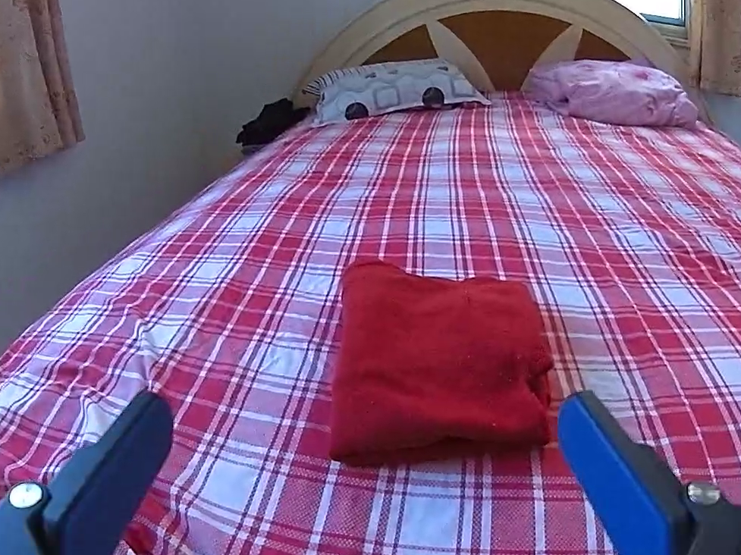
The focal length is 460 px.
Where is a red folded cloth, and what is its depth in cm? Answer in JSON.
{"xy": [442, 368], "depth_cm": 38.1}
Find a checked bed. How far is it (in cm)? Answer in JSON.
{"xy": [642, 230], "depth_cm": 62.4}
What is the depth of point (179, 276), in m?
0.597
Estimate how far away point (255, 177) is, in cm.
95.8
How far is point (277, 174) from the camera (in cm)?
95.1
